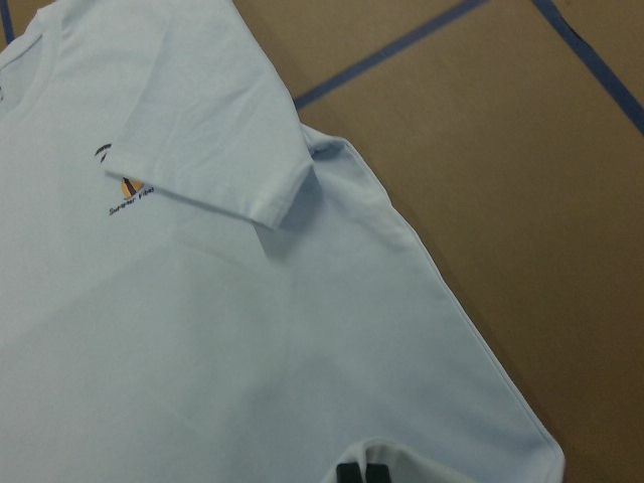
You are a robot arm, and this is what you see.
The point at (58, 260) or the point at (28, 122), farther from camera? point at (28, 122)
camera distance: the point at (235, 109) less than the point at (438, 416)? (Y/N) N
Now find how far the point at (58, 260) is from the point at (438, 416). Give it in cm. 29.5
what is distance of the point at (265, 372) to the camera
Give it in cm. 28.6
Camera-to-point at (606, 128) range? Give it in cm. 27.4
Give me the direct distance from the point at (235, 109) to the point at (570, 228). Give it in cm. 23.7
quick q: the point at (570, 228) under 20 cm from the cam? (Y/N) N
